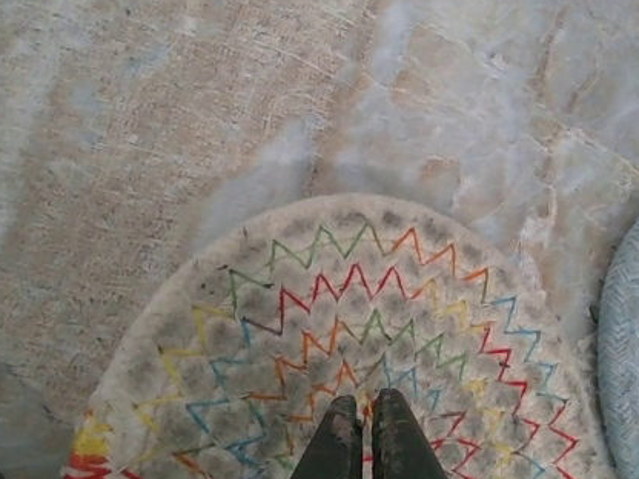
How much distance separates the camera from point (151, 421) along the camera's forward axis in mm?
96

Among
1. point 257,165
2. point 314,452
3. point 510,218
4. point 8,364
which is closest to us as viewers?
point 314,452

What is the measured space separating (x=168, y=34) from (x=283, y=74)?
0.077 ft

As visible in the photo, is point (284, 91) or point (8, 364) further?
point (284, 91)

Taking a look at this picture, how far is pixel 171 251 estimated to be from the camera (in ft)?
0.360

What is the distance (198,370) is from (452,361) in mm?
50

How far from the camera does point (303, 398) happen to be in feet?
0.350

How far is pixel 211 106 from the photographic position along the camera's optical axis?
0.383 ft

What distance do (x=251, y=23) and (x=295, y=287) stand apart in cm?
5.6

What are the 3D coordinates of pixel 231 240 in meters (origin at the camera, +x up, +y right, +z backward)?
(0.000, -0.015, -0.105)

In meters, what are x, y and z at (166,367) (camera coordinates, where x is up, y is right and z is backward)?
(-0.020, -0.024, -0.097)

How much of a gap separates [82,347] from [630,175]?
0.139m

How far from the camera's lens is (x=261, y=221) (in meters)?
0.107

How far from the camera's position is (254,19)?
0.123 metres

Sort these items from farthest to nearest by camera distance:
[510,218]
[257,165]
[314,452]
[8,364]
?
[510,218] → [257,165] → [8,364] → [314,452]

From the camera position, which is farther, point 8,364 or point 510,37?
point 510,37

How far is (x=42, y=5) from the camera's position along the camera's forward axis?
108mm

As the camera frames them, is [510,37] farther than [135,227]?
Yes

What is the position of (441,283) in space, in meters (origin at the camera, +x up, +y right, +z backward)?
(-0.009, 0.025, -0.120)

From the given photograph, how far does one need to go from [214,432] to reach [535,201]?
0.091 m

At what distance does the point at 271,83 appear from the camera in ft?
0.401

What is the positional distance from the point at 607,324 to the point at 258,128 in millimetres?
92

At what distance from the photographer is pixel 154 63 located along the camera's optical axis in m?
0.114
